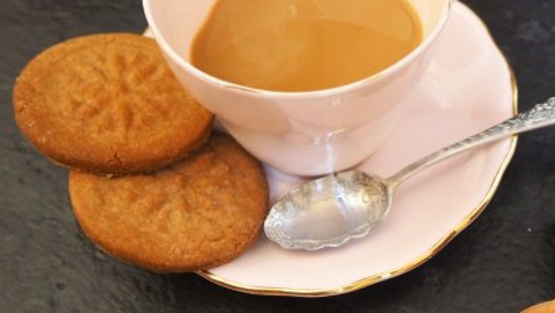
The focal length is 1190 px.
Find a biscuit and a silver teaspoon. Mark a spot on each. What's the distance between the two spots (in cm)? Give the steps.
Biscuit: at (177, 209), depth ≈ 36.4 cm
Silver teaspoon: at (375, 196), depth ≈ 37.6 cm
Offset across the image ≈ 6.2 cm
Depth offset = 37.6 - 36.4 = 1.2 cm
Straight-line distance = √(offset across the image² + depth offset²) = √(6.2² + 1.2²) = 6.3 cm
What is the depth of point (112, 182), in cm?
37.2
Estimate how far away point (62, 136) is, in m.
0.37
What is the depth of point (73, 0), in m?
0.47
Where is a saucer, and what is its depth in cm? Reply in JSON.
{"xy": [419, 200], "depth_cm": 37.9}
